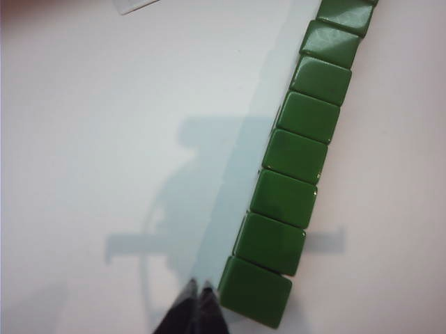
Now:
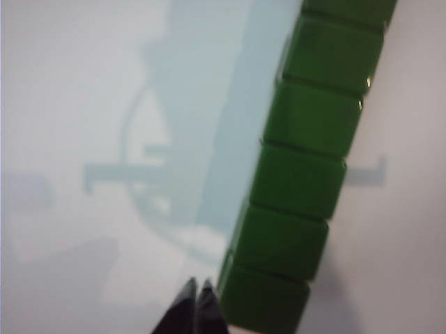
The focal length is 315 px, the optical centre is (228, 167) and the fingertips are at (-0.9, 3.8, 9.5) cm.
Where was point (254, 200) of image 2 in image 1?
[252, 208]
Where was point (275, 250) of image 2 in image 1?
[267, 248]
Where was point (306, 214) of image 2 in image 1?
[290, 223]
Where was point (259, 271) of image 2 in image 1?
[254, 264]
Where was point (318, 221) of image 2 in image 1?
[298, 228]
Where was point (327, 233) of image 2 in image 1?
[304, 240]
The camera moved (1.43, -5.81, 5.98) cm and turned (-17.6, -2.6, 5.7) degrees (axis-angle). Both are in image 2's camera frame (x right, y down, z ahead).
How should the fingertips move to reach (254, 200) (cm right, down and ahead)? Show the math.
In image 1: (252, 208)
Lens distortion: small
Corrected for the turn = (252, 208) rotated by (17.6, 2.6, -5.7) degrees = (266, 107)
Disparity in y = 107 - 200 = -93 px
Pixels from centre = 107 - 167 = -60 px
Depth = (focal length · move down - pixels from centre · move ahead) / disparity = (315 · (-5.81) - (-60) · 5.98) / (-93) = (-1830.15 - (-358.8)) / (-93) = -1471.35 / (-93) = 15.8 cm
Right of the camera = (x - centre x) · depth / focal length = (254 - 228) · 15.8 / 315 = 1.3 cm
Down from the camera = (y - centre y) · depth / focal length = (200 - 167) · 15.8 / 315 = 1.7 cm
Offset = (right, down, depth) - fingertips = (1.3, 1.7, 15.8) - (-0.9, 3.8, 9.5) = (2.2, -2.1, 6.3) cm
Between the fingers? no
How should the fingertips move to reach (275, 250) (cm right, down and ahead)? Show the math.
In image 1: (267, 248)
Lens distortion: small
Corrected for the turn = (267, 248) rotated by (17.6, 2.6, -5.7) degrees = (283, 145)
Disparity in y = 145 - 250 = -105 px
Pixels from centre = 145 - 167 = -22 px
Depth = (focal length · move down - pixels from centre · move ahead) / disparity = (315 · (-5.81) - (-22) · 5.98) / (-105) = (-1830.15 - (-131.56)) / (-105) = -1698.59 / (-105) = 16.2 cm
Right of the camera = (x - centre x) · depth / focal length = (275 - 228) · 16.2 / 315 = 2.4 cm
Down from the camera = (y - centre y) · depth / focal length = (250 - 167) · 16.2 / 315 = 4.3 cm
Offset = (right, down, depth) - fingertips = (2.4, 4.3, 16.2) - (-0.9, 3.8, 9.5) = (3.3, 0.5, 6.7) cm
Between the fingers? no
